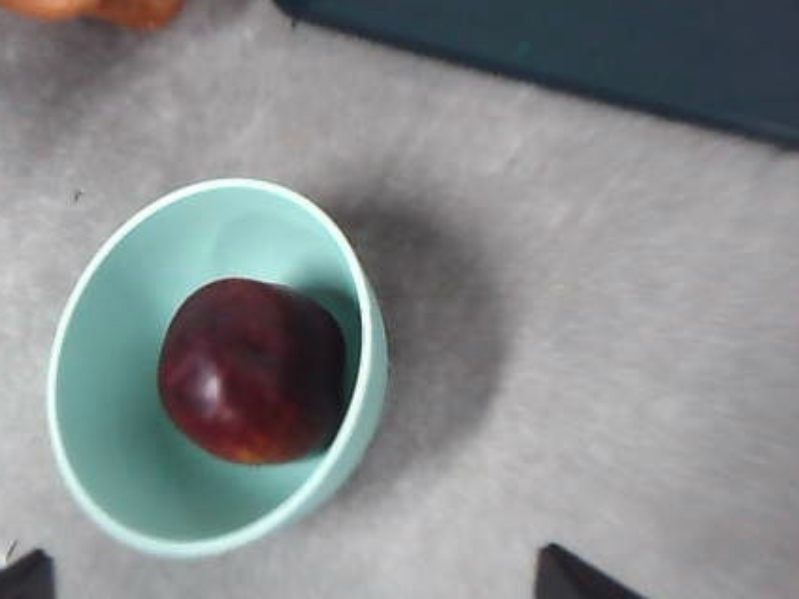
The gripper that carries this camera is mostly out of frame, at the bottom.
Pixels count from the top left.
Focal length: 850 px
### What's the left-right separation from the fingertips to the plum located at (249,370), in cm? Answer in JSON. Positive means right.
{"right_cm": -1.3}

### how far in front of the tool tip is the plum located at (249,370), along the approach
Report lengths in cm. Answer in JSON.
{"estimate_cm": 13.1}

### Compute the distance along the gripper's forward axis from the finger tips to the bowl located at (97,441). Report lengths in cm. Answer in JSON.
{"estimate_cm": 15.6}

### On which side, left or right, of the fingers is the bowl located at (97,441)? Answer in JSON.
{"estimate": "left"}

